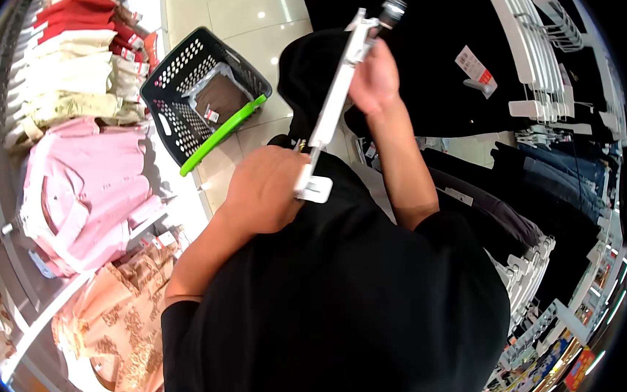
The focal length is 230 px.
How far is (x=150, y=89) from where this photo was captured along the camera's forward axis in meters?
0.664

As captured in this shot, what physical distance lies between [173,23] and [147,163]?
0.963 meters

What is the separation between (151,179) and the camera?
107.1 cm

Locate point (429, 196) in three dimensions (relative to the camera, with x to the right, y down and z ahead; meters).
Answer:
(0.190, 0.000, 0.332)

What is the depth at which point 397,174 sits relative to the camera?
333mm

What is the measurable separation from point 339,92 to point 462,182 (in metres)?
0.530

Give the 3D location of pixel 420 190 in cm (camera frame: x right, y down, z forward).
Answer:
(17.0, -0.9, 32.7)

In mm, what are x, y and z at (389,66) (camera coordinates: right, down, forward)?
(108, -176, 260)

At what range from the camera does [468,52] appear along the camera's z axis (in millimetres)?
244

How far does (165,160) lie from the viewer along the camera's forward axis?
1.103 meters

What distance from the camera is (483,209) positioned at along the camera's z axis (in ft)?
1.486

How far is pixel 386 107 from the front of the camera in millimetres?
287

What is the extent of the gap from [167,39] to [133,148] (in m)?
0.860

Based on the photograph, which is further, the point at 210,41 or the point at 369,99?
the point at 210,41

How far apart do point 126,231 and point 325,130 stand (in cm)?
70.3

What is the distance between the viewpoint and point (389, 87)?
0.270 m

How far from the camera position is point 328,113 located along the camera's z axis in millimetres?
196

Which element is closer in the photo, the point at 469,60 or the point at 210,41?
the point at 469,60

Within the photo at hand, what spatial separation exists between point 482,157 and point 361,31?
6.000 feet

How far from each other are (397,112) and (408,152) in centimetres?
6.4
